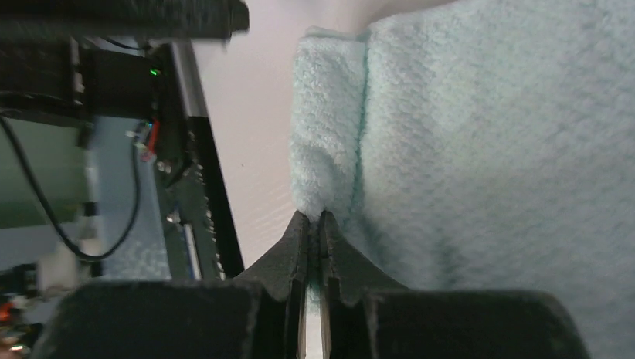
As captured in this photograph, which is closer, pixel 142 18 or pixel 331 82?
pixel 142 18

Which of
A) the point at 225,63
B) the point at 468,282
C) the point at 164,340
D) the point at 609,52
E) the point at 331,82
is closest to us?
the point at 164,340

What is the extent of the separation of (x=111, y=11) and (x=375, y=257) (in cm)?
11.8

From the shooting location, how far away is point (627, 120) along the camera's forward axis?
83mm

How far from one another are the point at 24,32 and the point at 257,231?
16.5cm

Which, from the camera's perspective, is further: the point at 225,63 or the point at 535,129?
the point at 225,63

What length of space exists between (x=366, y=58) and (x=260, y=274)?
9.6cm

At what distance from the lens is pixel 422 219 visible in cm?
12.1

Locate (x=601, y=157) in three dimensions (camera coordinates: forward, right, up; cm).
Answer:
(8.7, 7.6, 0.6)

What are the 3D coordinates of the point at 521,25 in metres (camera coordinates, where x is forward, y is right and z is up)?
(0.099, 0.062, 0.046)

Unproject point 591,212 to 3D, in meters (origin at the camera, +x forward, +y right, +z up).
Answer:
(0.089, 0.074, -0.009)

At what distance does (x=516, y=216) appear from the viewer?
0.102m

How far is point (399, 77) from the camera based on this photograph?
0.125 m

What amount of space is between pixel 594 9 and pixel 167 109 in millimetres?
324

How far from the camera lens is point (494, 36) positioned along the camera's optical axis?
0.105 metres

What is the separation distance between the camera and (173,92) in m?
0.314

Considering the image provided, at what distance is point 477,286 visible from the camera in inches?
4.26

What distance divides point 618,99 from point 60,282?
3.326 ft

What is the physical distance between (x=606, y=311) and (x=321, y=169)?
0.317 ft

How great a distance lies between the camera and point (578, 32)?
0.294 ft

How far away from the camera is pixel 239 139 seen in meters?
0.241

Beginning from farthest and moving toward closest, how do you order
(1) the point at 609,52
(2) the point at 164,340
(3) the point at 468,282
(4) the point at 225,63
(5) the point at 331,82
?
(4) the point at 225,63 > (5) the point at 331,82 > (3) the point at 468,282 > (1) the point at 609,52 > (2) the point at 164,340

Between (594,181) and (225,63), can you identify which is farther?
(225,63)
